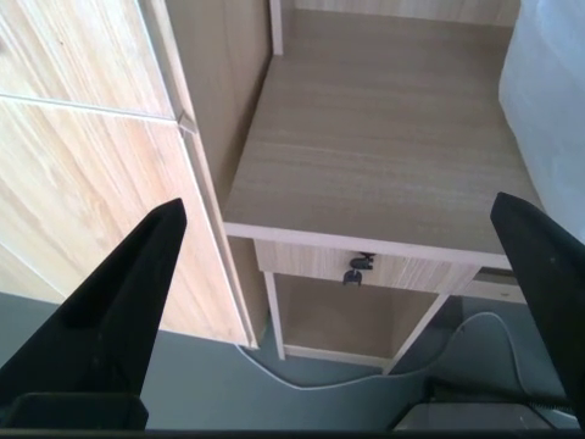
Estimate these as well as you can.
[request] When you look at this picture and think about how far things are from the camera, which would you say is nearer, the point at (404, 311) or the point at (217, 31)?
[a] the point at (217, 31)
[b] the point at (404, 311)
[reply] a
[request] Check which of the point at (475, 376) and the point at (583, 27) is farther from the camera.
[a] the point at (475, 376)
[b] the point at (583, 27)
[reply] a
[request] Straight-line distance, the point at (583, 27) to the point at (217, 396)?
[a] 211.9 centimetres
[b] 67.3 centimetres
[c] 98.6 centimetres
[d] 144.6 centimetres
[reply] c
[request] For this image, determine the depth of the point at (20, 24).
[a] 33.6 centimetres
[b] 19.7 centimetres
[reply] a
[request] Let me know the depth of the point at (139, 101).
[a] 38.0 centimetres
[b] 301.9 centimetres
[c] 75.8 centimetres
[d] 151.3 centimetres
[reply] a
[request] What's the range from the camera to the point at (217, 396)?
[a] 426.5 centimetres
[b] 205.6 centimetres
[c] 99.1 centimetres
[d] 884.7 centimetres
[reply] c
